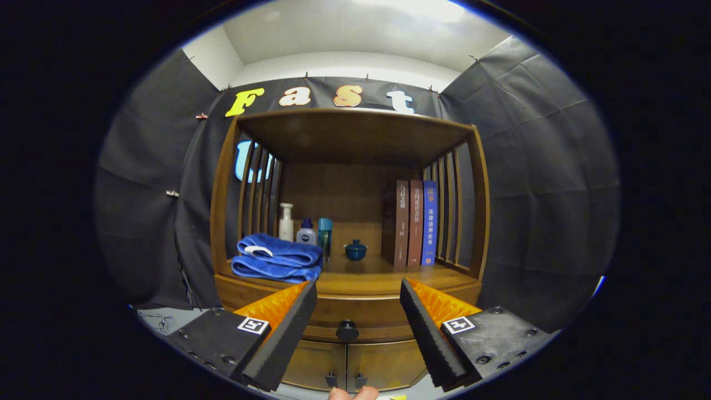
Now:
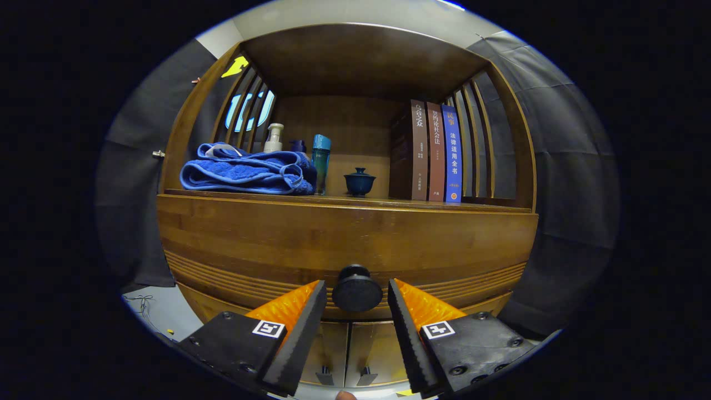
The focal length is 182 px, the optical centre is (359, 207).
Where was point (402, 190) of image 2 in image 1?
[390, 252]
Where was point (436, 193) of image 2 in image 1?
[414, 260]
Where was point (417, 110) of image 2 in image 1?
[402, 191]
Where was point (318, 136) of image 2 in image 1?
[321, 219]
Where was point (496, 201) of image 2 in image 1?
[458, 269]
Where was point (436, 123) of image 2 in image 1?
[417, 201]
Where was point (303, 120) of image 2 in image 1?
[306, 186]
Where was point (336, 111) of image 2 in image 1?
[335, 181]
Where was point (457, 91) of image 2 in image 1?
[441, 158]
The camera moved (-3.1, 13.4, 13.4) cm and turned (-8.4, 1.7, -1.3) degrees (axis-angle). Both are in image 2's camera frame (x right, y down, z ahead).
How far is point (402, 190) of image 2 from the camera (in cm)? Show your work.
Match in image 1: (390, 252)
Lens distortion: too large to triangulate
Depth ≈ 41.2 cm
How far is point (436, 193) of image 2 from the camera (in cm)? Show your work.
Match in image 1: (414, 260)
Lens distortion: too large to triangulate
Depth ≈ 37.0 cm
